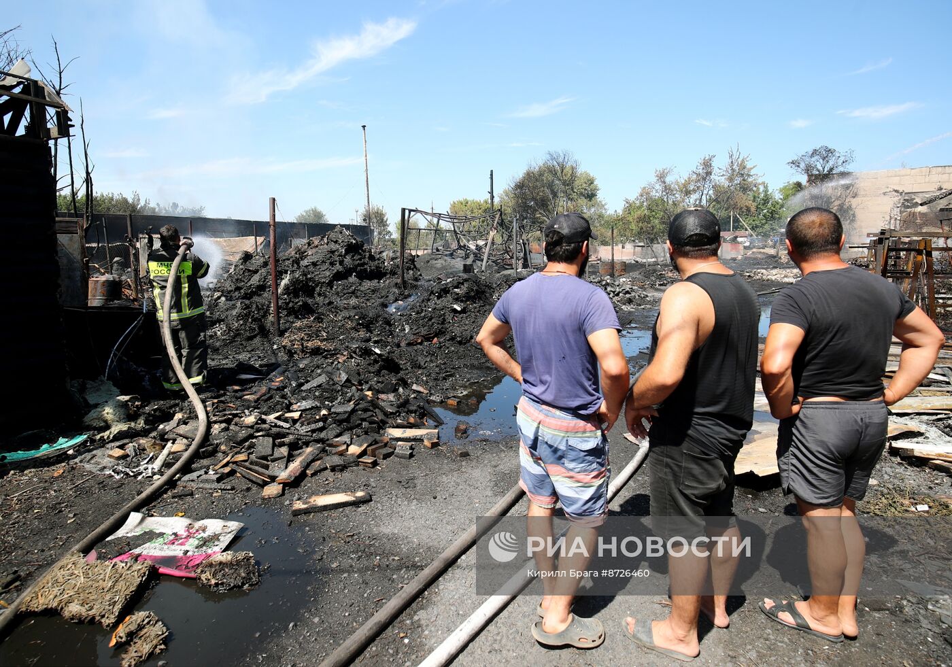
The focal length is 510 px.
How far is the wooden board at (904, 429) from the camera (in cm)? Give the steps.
Opposite edges: (886, 436), (921, 430)
Physical size ≈ 33.1 cm
Size in the image = sqrt((921 - 886)^2 + (436 - 430)^2) = 36 px
Depth = focal length * physical size / size in the image = 510 * 33.1 / 36 = 468.9 cm
